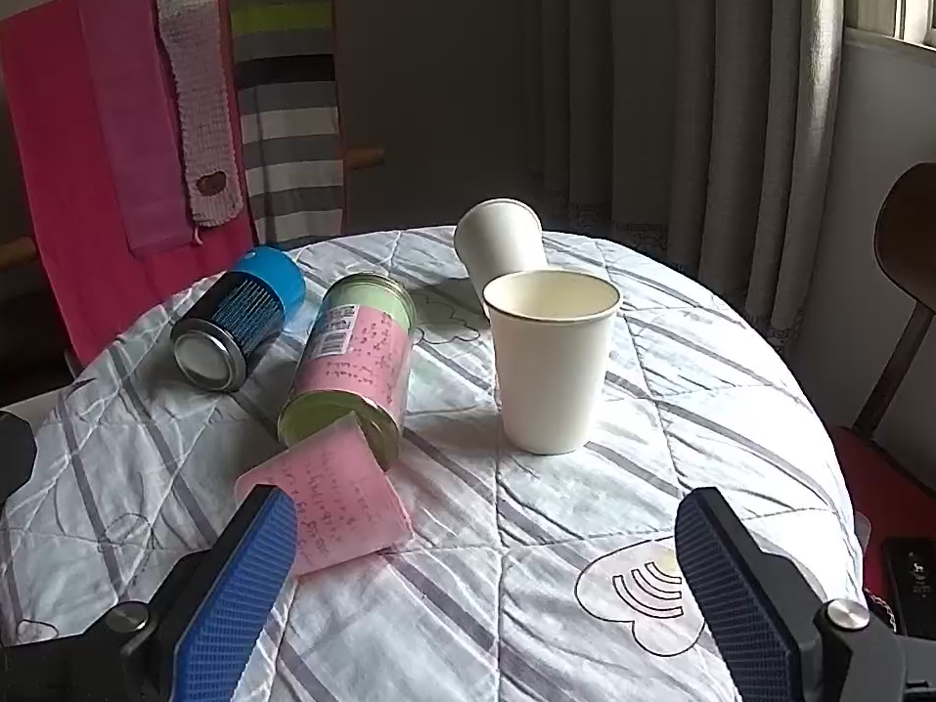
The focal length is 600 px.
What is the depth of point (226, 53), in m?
1.000
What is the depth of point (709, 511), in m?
0.098
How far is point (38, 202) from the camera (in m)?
0.947
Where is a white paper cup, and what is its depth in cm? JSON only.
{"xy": [551, 321], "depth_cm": 28.7}
